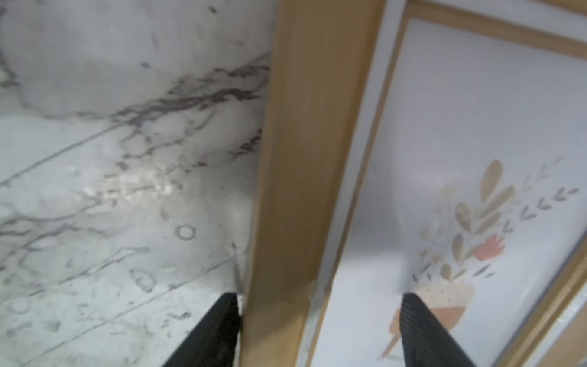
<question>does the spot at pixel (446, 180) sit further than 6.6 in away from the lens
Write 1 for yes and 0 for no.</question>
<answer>0</answer>
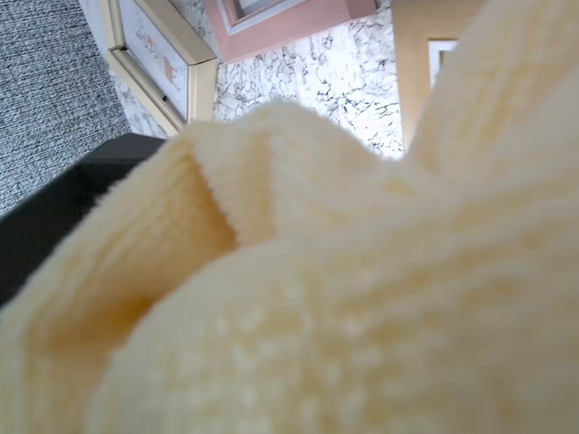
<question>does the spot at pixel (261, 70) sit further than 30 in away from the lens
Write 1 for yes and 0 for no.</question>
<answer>0</answer>
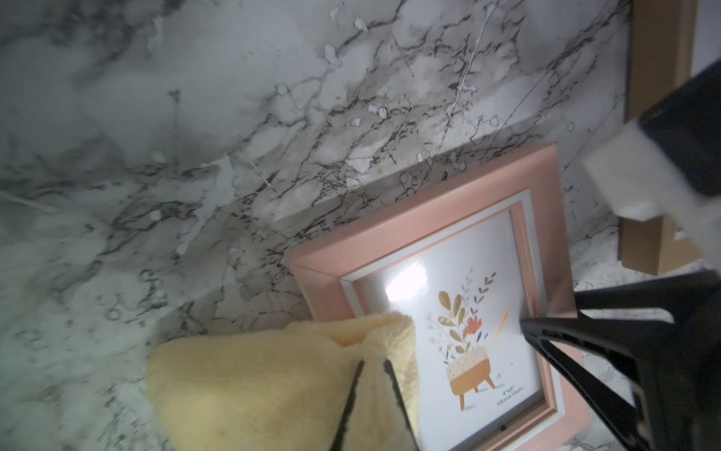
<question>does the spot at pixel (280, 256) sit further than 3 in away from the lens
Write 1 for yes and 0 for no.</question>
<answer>1</answer>
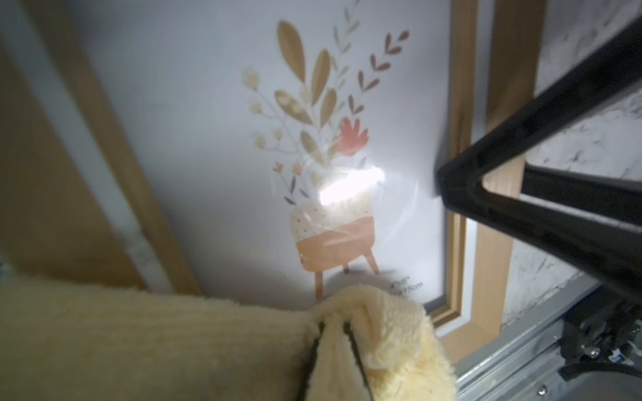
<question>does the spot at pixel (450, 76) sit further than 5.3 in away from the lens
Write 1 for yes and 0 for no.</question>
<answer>0</answer>
